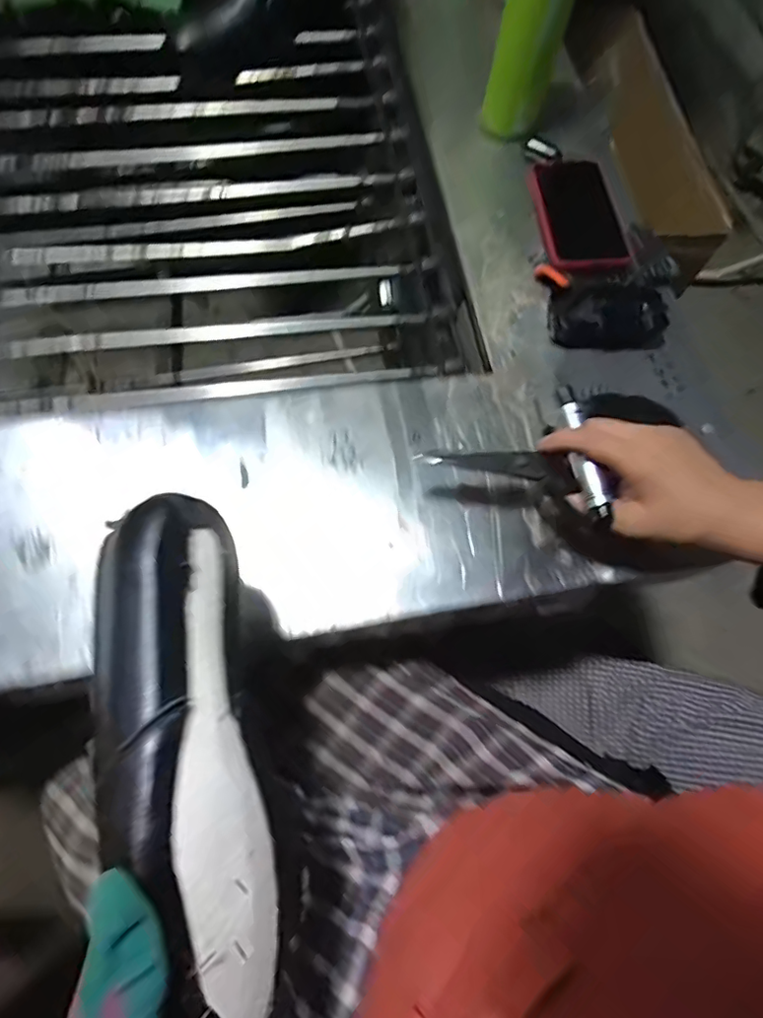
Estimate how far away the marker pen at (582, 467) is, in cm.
41.7
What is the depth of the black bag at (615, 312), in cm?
52.9
